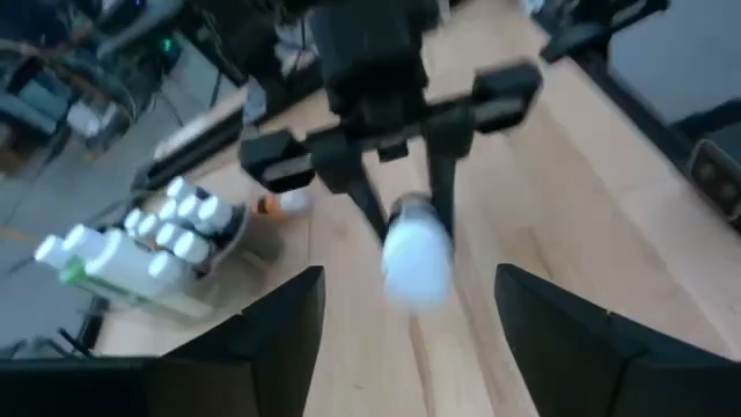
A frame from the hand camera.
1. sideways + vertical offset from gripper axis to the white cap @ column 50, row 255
left by 32.3 cm / down by 10.5 cm
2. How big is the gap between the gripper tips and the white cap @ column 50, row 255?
40.8 cm
